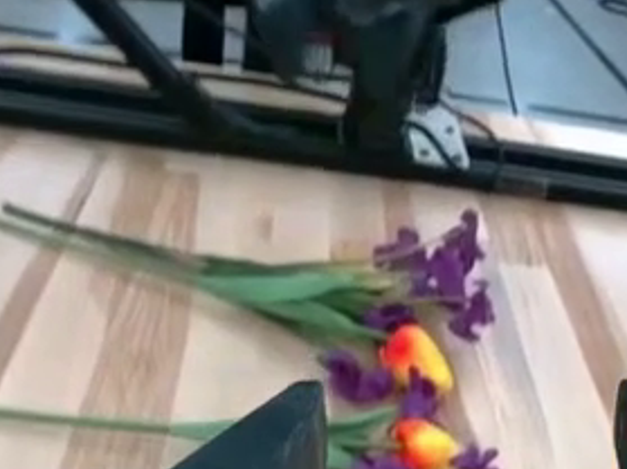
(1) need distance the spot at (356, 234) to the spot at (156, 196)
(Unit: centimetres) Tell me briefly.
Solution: roughly 15.2 centimetres
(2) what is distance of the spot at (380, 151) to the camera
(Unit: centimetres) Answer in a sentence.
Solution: I'd say 63.7 centimetres.
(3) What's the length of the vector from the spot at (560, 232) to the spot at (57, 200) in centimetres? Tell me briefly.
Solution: Looks like 39.8 centimetres.
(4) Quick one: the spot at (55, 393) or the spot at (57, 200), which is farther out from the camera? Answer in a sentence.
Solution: The spot at (57, 200) is the farther one.
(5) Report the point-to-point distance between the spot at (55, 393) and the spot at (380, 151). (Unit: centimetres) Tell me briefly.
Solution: ~34.6 centimetres
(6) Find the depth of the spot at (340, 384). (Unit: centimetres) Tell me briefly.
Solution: About 42.6 centimetres.
